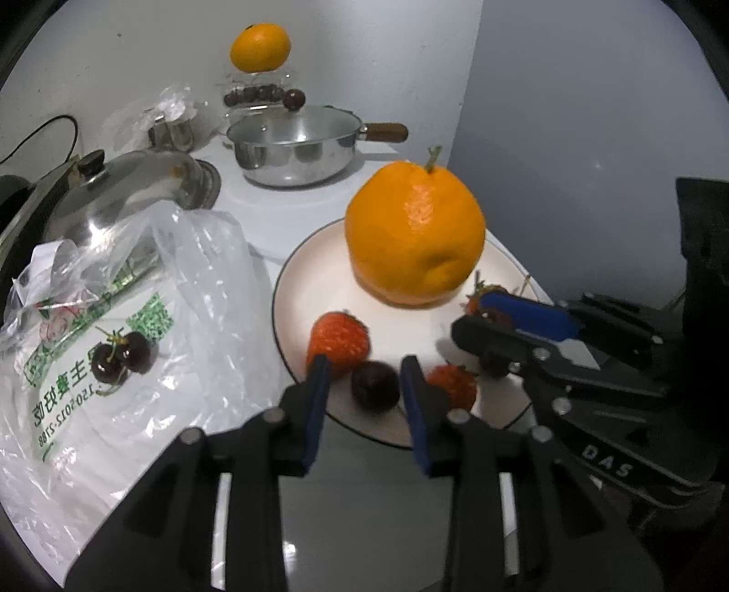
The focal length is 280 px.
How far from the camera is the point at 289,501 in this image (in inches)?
4.56

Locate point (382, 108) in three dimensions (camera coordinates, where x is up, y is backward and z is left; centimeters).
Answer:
(44.3, -55.9, -4.4)

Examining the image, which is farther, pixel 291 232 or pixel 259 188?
pixel 259 188

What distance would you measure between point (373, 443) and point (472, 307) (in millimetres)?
109

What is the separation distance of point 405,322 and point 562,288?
1.135ft

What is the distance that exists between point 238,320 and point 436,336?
0.409 ft

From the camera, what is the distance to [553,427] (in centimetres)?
6.6

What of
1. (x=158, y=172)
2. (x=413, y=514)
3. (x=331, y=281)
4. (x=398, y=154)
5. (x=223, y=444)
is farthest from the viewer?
(x=398, y=154)

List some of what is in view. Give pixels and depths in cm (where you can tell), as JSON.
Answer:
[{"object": "plastic bag", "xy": [114, 328]}, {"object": "steel saucepan", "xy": [294, 150], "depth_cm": 25.4}, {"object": "large lid", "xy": [128, 191]}, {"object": "small orange", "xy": [260, 48]}, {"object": "dark cherry", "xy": [375, 386], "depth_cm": 13.2}, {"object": "white plate", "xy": [319, 273], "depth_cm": 20.0}]

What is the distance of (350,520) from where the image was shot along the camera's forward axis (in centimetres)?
11.3

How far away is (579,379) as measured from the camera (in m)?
0.072

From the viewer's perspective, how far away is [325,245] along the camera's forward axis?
0.676 feet

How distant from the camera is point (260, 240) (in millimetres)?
242

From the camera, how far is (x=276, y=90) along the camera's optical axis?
34.4 cm

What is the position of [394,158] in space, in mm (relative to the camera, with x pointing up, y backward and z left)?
(207, -388, -47)

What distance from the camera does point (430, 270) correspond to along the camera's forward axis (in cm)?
15.2

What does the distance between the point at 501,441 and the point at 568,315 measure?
0.289ft

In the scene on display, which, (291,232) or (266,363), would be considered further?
(291,232)
